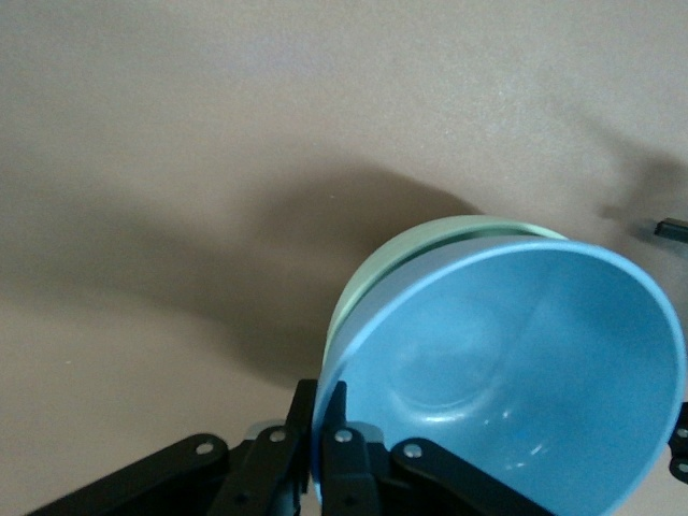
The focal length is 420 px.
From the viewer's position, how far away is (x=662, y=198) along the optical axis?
0.23 meters

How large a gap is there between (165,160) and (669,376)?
20.5 centimetres

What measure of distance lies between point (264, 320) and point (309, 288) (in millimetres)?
30

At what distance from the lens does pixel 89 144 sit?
17.6cm

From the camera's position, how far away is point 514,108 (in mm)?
194

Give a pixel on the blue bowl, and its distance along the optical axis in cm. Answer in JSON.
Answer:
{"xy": [506, 376], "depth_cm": 17.5}

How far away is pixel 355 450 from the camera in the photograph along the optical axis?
11.1cm

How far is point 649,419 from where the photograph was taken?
5.29 inches

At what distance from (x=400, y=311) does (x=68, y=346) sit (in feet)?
0.57

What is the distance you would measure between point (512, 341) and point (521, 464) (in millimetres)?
49

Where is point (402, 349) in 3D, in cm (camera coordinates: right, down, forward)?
(2.3, 3.6, 17.2)

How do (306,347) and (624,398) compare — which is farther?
(306,347)

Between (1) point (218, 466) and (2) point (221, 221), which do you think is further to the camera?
(2) point (221, 221)

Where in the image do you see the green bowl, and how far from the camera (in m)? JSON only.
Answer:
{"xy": [370, 274], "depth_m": 0.150}

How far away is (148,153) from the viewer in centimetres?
18.1

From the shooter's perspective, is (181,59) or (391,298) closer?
(391,298)

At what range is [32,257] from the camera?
0.632 ft

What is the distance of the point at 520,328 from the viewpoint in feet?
0.55

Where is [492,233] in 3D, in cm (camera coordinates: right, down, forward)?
(5.3, -1.0, 15.1)
